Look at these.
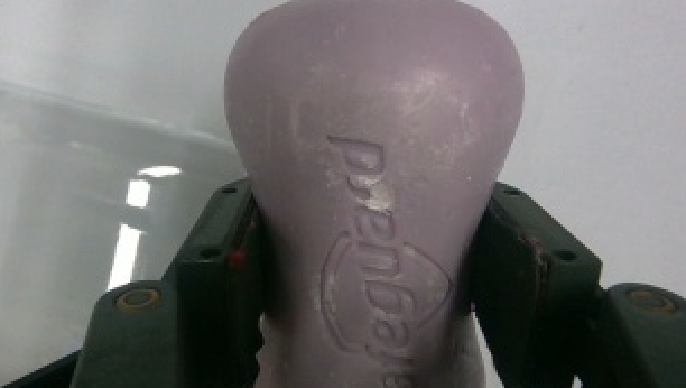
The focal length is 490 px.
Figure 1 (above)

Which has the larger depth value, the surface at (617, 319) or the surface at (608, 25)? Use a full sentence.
In terms of distance to the camera, between the surface at (617, 319) and the surface at (608, 25) the larger belongs to the surface at (608, 25).

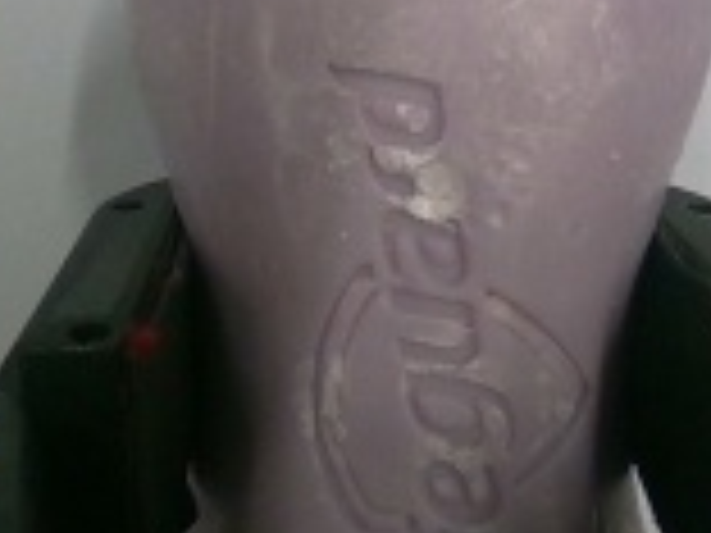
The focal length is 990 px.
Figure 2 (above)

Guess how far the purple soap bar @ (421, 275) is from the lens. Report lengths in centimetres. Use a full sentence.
From where the picture was taken, the purple soap bar @ (421, 275) is about 7.5 centimeters away.

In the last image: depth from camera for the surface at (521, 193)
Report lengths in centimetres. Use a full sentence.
The distance from the camera to the surface at (521, 193) is 7.5 centimeters.

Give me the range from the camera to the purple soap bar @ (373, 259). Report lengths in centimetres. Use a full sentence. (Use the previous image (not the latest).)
The distance from the camera to the purple soap bar @ (373, 259) is 7.8 centimeters.

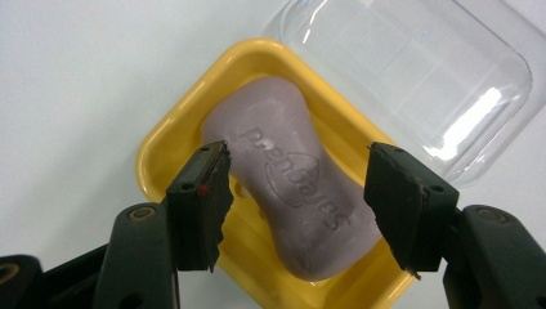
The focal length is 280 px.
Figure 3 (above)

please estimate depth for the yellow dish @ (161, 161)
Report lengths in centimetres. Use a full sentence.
The camera depth at the yellow dish @ (161, 161) is 13.3 centimeters.

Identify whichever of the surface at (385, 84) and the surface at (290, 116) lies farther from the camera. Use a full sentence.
Between the surface at (385, 84) and the surface at (290, 116), the more distant from the lens is the surface at (385, 84).

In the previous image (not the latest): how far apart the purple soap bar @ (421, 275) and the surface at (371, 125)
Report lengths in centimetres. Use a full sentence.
Going straight from the purple soap bar @ (421, 275) to the surface at (371, 125) covers 1.2 centimeters.

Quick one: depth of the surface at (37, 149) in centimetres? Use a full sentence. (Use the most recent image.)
The z-distance from the camera to the surface at (37, 149) is 16.3 centimeters.

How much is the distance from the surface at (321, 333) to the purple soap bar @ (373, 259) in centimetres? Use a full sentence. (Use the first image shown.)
The surface at (321, 333) and the purple soap bar @ (373, 259) are 1.6 centimeters apart.

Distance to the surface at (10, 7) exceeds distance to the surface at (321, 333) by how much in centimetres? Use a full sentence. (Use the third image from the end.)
The offset in depth of the surface at (10, 7) relative to the surface at (321, 333) is 6.2 centimeters.

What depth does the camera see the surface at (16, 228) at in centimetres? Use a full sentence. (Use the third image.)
The surface at (16, 228) sits 16.1 centimeters from the camera.

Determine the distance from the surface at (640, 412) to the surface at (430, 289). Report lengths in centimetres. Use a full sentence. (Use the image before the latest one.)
The distance from the surface at (640, 412) to the surface at (430, 289) is 2.7 centimeters.

